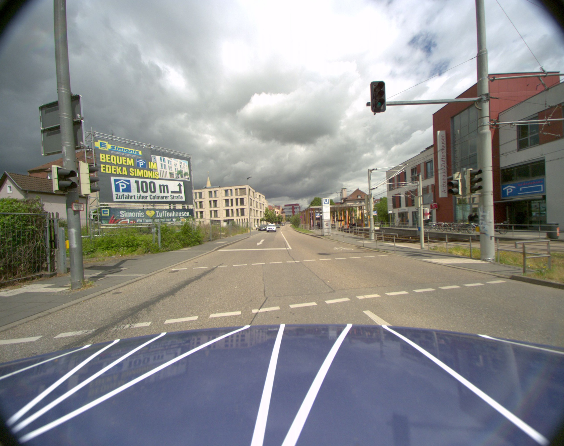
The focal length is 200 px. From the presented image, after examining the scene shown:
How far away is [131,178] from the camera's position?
1344 cm

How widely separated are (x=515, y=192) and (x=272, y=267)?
26778 mm

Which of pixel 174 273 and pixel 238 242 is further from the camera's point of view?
pixel 238 242

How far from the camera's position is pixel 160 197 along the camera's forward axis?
14806 millimetres

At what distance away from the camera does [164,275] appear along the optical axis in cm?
685

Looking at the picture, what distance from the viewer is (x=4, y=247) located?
520cm

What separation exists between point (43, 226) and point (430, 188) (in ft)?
131

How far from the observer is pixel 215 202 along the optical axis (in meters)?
67.4

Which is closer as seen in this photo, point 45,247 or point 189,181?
point 45,247

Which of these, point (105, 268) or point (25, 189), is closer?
point (105, 268)

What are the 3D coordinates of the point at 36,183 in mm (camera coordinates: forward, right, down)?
(18380, -22937, -3861)

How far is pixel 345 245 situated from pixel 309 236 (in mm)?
10125

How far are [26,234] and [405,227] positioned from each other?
38.8 meters

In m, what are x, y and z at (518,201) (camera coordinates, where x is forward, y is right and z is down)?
(18.69, 22.22, -2.23)

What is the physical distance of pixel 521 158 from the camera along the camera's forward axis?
19067 mm

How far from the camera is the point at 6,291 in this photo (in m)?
5.27

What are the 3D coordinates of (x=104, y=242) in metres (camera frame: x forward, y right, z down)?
(11.03, -9.97, 0.97)

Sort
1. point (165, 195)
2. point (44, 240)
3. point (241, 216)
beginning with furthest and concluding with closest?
point (241, 216) > point (165, 195) > point (44, 240)

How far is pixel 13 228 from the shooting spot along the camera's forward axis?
18.1 feet

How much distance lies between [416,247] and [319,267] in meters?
8.56

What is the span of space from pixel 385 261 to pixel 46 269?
1186cm

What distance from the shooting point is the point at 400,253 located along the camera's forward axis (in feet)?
32.7

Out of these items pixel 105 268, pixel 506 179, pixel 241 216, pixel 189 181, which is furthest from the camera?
pixel 241 216
